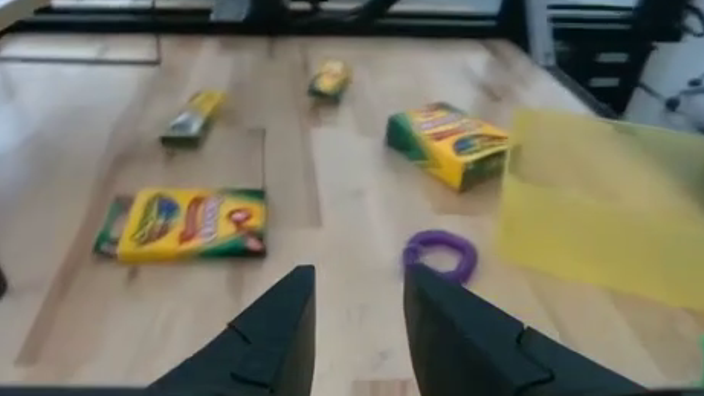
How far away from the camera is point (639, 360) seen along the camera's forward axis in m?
0.291

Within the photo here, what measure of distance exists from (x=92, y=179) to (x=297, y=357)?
383mm

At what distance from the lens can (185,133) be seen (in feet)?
1.409

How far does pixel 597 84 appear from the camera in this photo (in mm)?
828

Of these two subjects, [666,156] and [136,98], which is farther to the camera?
[136,98]

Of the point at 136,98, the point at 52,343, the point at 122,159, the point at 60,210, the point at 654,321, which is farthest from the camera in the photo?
the point at 136,98

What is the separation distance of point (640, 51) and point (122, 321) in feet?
2.766

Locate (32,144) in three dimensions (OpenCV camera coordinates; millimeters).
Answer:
(-291, -49, 428)

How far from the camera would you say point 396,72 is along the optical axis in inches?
24.75

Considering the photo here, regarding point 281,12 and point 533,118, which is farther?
point 281,12

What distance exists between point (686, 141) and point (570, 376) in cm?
39.9

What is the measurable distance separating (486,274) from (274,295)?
275 mm

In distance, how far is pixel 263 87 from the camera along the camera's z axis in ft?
1.841

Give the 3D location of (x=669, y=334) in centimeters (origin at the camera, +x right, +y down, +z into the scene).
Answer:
(19.1, 8.2, 31.0)

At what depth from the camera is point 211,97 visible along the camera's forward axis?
0.493 m

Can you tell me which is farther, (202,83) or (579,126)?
(202,83)

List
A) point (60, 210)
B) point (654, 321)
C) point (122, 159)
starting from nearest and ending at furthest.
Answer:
1. point (654, 321)
2. point (60, 210)
3. point (122, 159)

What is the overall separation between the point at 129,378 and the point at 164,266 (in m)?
0.084

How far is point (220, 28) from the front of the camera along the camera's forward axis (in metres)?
0.703

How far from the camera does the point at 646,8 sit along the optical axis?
80.8cm

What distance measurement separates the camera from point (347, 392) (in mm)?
258

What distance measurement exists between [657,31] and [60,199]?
2.837 ft

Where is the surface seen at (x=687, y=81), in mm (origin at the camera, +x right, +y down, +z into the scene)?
(2015, -700, 3090)
